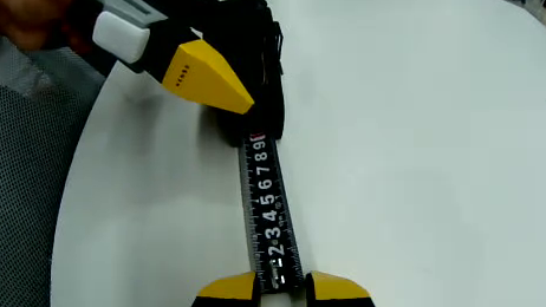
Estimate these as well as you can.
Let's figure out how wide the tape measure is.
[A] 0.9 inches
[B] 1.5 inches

[A]

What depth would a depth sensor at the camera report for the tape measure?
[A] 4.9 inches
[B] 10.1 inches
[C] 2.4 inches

[A]

